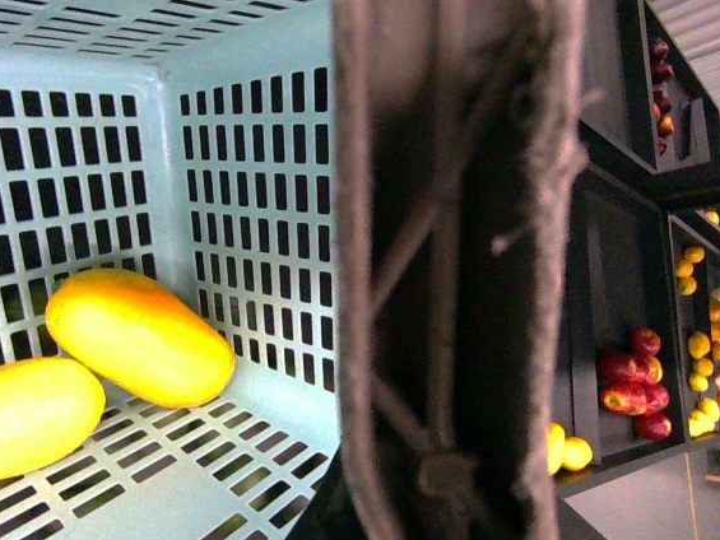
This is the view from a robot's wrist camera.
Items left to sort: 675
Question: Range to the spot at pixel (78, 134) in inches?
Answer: 11.2 inches

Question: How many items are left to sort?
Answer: 675 items

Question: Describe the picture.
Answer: A dark, blurry gripper part hangs in front of a slotted basket holding yellow fruit, with red and yellow fruit in black bins to the right.

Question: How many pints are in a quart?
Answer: There are two pints in a quart.

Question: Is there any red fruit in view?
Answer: Yes, there is.

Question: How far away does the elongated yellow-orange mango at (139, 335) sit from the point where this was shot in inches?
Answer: 10.9 inches

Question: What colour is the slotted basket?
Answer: The slotted basket is pale blue.

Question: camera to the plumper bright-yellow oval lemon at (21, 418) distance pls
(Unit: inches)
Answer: 9.6 inches

